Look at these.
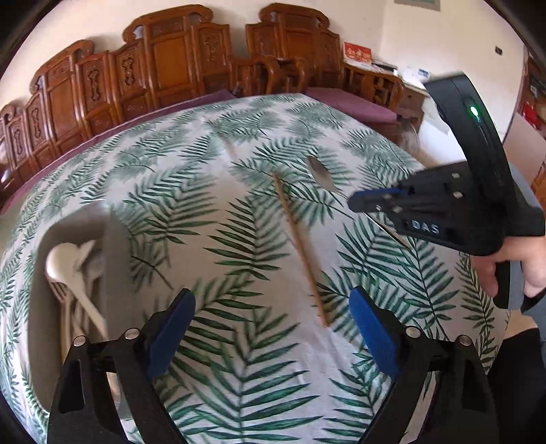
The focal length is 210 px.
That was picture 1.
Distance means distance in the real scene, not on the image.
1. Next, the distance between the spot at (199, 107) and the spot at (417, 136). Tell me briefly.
Around 1653 mm.
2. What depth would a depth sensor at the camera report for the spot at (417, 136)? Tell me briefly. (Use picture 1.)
The depth is 1282 mm.
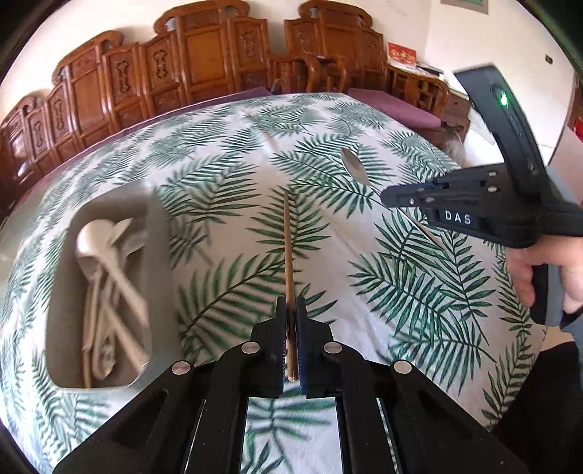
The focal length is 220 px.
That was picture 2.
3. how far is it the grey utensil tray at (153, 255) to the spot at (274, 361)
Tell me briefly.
Just about 132 mm.
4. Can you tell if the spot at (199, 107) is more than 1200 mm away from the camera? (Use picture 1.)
no
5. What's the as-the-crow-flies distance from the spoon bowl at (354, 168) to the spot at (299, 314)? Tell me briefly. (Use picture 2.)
Approximately 162 mm.
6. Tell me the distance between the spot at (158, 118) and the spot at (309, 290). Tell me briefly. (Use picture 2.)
Close to 1135 mm.
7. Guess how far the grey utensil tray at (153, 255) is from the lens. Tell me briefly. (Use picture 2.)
It's about 151 mm away.
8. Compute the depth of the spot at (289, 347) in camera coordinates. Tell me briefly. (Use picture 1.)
About 144 mm.
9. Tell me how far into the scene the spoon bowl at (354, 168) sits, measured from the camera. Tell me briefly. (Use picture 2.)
It's roughly 208 mm from the lens.
